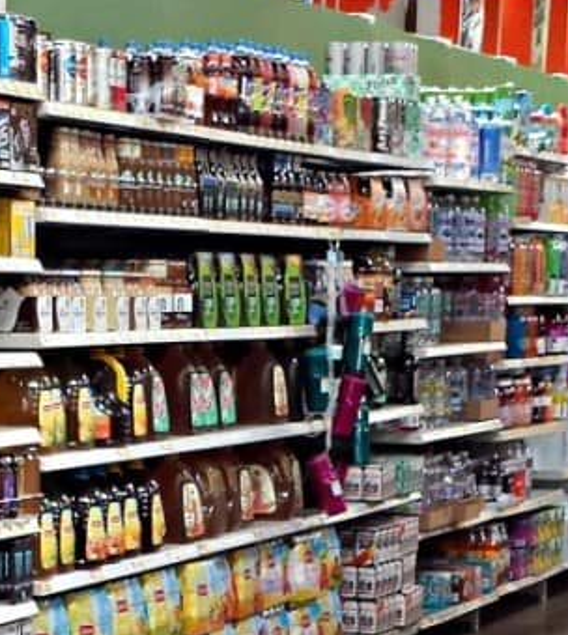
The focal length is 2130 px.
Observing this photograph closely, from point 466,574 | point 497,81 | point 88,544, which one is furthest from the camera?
point 497,81

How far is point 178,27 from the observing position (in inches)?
328

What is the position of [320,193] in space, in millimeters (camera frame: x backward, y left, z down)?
(-8549, -146, -498)

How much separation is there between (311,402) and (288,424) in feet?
0.74

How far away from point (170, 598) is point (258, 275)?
1.41 metres

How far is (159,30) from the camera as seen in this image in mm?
8190

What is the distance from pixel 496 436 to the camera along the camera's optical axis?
10.9 m

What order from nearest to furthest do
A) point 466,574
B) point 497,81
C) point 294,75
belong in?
point 294,75 < point 466,574 < point 497,81

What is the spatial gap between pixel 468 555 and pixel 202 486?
128 inches

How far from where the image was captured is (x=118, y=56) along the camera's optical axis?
22.9ft

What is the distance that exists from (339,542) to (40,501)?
8.93 feet

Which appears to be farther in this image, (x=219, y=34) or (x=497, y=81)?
(x=497, y=81)

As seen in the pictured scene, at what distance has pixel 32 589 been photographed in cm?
641

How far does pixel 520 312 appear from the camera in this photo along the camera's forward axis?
37.4ft

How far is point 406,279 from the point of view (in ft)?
31.9

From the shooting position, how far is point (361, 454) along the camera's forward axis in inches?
343

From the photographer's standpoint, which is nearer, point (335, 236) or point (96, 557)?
point (96, 557)

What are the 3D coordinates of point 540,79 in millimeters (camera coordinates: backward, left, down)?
(-13393, -1603, -1489)

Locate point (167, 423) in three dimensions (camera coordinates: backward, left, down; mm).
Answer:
(-7333, 403, 364)

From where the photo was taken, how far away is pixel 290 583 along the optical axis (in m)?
8.33

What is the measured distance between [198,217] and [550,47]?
20623 mm

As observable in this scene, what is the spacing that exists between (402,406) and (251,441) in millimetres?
1514
